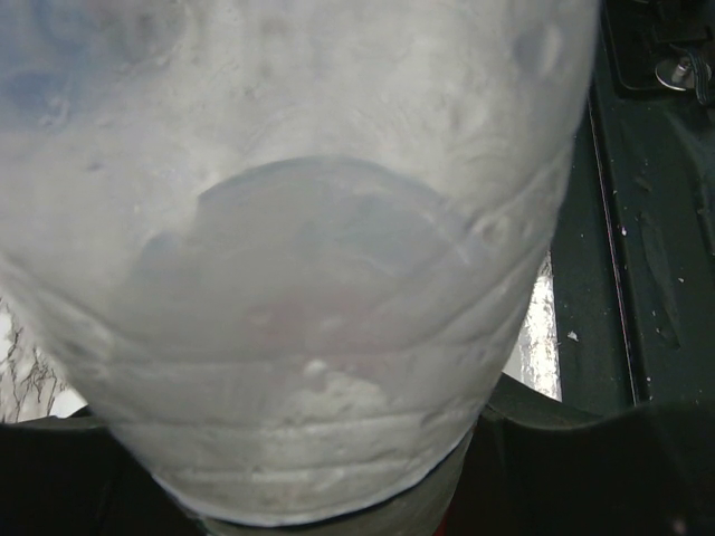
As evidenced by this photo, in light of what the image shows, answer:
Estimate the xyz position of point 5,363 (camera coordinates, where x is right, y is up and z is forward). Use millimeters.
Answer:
(-218, -55, 266)

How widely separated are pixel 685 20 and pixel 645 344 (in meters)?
0.23

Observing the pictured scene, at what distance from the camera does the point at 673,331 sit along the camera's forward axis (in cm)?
21.2

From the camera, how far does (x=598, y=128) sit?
10.78 inches

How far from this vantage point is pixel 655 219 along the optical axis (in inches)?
9.40

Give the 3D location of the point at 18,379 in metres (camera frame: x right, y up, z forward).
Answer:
(-0.205, -0.063, 0.259)

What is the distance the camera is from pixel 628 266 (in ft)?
0.76

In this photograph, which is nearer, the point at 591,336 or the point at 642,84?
the point at 591,336

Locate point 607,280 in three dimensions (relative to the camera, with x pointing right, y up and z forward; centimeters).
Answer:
(13.2, -0.4, 23.2)

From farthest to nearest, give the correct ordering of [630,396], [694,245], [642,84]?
[642,84]
[694,245]
[630,396]

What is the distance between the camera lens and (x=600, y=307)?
22.6cm

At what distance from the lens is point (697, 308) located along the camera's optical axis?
0.704 ft

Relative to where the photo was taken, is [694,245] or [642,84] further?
[642,84]

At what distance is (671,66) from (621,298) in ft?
0.54

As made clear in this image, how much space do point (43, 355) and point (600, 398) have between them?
31.3cm

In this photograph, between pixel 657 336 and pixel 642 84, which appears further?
pixel 642 84

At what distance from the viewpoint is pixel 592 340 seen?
220 millimetres

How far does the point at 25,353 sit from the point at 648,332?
1.160 feet

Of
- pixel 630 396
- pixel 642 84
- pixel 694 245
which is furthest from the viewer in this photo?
pixel 642 84

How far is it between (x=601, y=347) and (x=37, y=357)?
12.65 inches

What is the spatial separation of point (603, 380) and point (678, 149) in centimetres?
15.0

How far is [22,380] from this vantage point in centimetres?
25.8

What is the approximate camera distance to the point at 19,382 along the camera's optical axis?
258 millimetres
